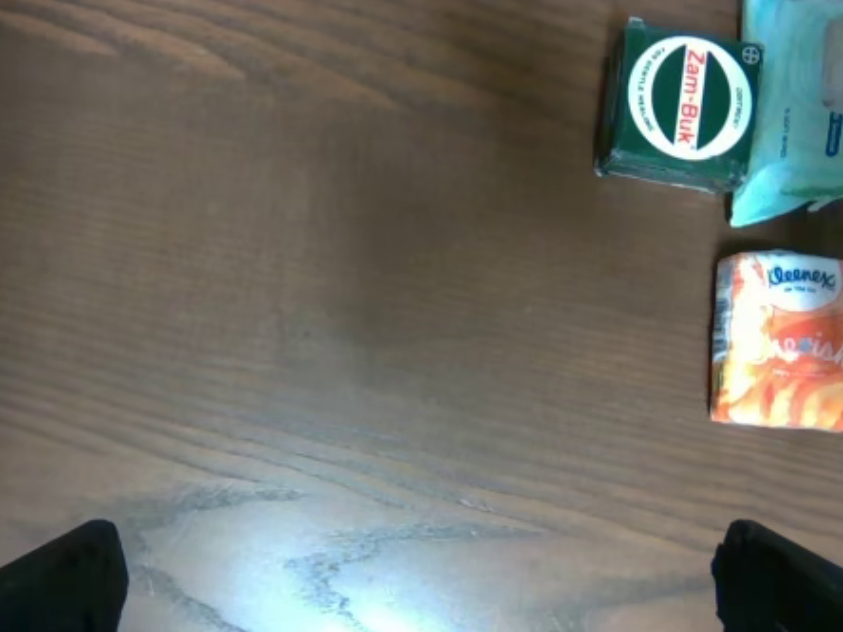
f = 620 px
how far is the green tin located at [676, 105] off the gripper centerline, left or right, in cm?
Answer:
Should be 11.3 cm right.
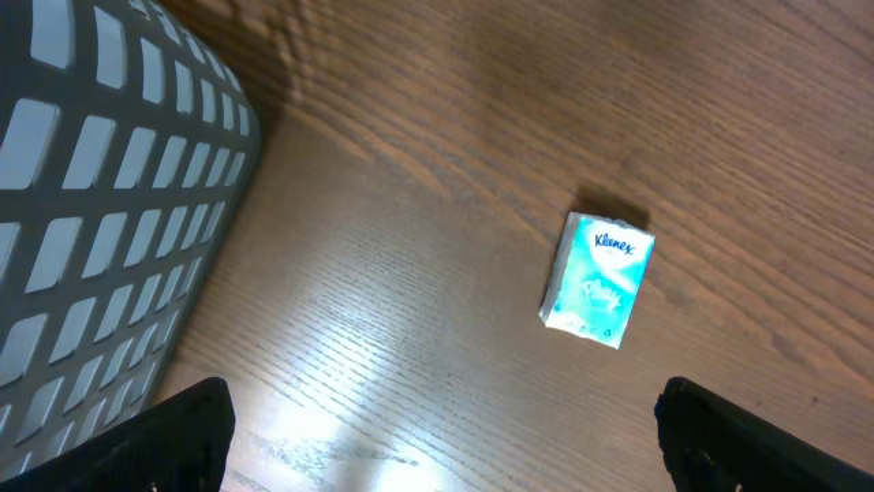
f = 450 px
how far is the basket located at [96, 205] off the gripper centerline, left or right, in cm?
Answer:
Should be 11.9 cm left.
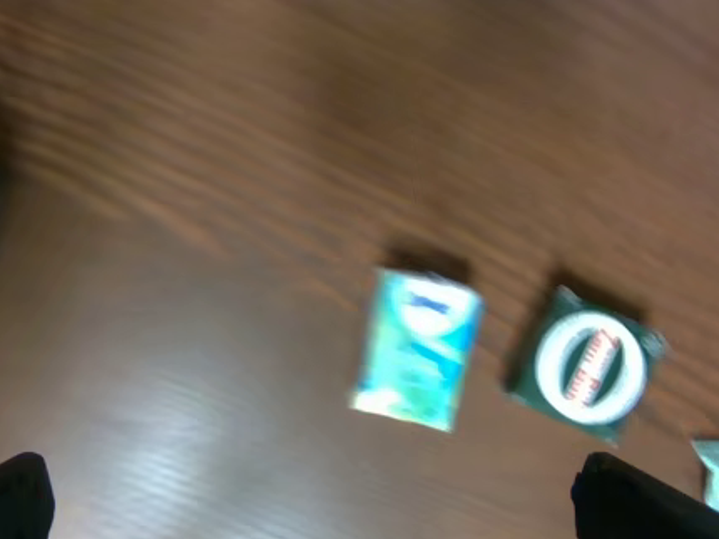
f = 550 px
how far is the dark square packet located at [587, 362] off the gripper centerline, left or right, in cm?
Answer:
Should be 14.7 cm right.
